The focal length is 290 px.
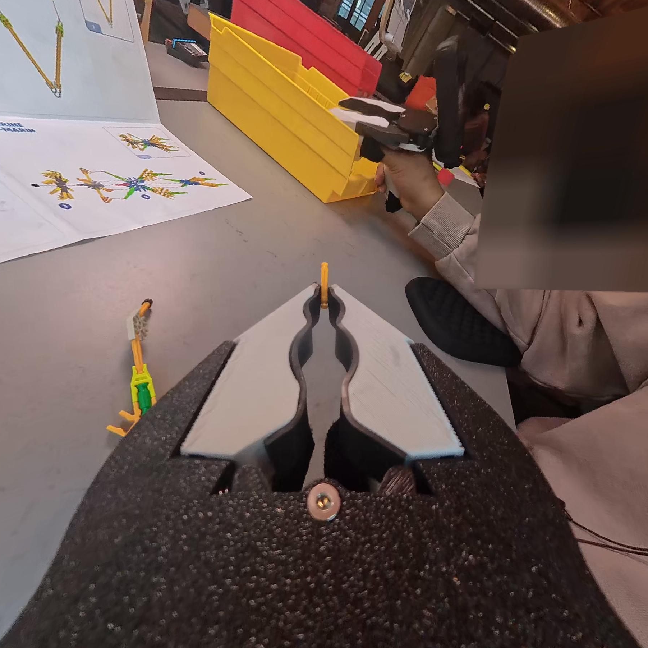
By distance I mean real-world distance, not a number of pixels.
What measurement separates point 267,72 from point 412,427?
1.586 feet

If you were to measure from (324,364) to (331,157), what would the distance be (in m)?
0.300

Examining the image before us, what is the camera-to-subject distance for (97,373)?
0.158 meters

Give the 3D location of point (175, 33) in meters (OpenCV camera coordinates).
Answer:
(-1.193, -2.345, 2.315)

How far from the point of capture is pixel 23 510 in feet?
0.387

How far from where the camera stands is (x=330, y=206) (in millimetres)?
439

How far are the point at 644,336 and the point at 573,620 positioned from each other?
394 mm

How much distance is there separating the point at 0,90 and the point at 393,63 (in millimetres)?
1531

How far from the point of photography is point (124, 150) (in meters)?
0.287

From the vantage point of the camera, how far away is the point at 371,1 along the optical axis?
4.086 metres

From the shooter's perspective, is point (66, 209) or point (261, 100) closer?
point (66, 209)

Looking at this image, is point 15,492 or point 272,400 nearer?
point 272,400

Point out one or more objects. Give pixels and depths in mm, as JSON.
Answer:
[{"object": "instruction sheet", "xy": [96, 197], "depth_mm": 234}, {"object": "yellow bin", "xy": [282, 123], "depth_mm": 403}, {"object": "grey table", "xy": [245, 272], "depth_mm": 261}, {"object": "red bin", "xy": [301, 37], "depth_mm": 537}]

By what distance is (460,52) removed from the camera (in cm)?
30.4

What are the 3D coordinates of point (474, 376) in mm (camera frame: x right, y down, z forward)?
(174, 61, 332)

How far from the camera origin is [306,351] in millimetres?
107

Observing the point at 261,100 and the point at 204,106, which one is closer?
the point at 261,100

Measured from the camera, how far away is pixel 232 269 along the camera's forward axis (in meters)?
0.255
